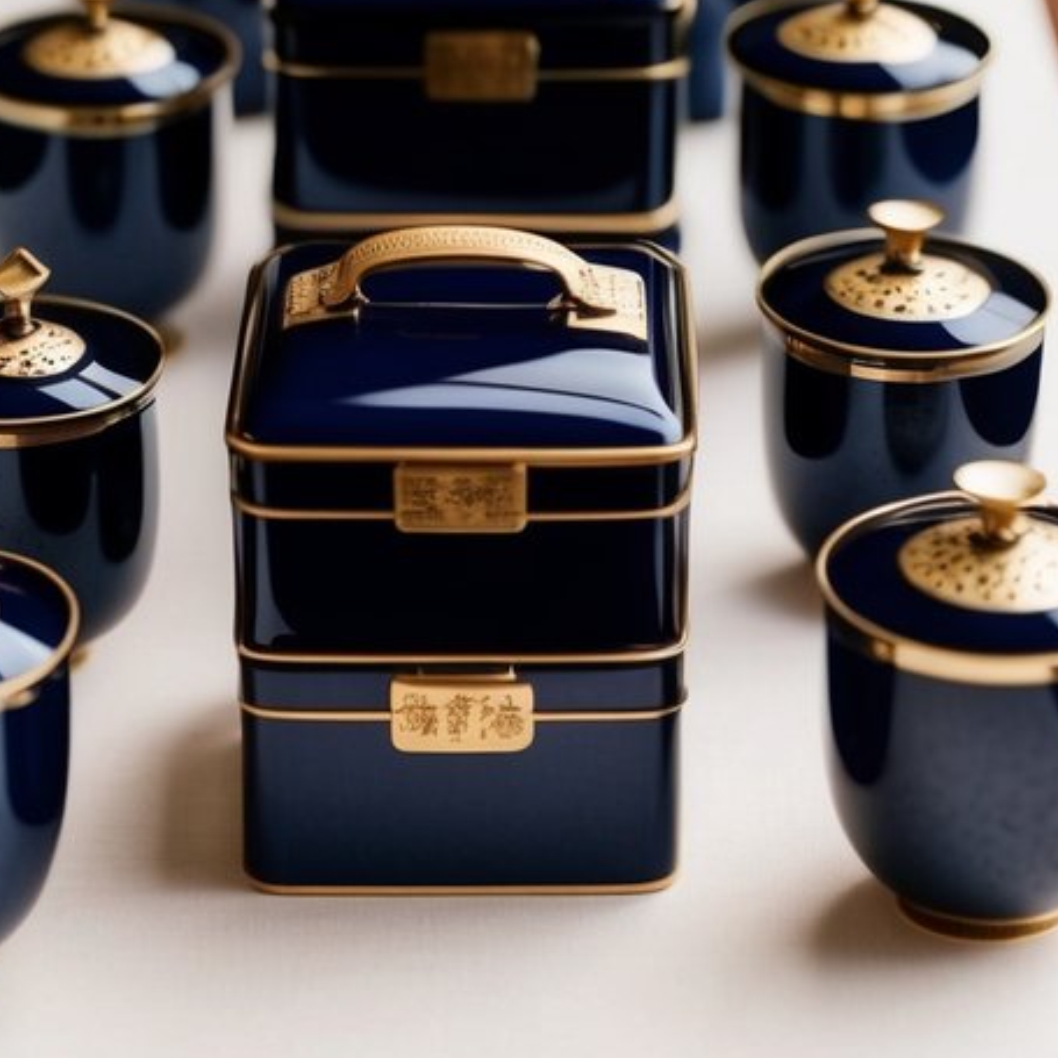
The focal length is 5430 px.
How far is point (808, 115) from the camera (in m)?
1.755
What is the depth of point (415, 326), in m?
1.563
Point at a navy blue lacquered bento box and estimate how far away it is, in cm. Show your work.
Location: (463, 447)
Opposite edges: (233, 487), (691, 412)
Size in the image = sqrt((691 - 233)^2 + (487 - 412)^2) = 464 px
Real size: about 13.2 cm
Depth = focal length * real size / size in the image = 5430 * 13.2 / 464 = 154.5 cm
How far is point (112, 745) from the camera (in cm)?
160.2
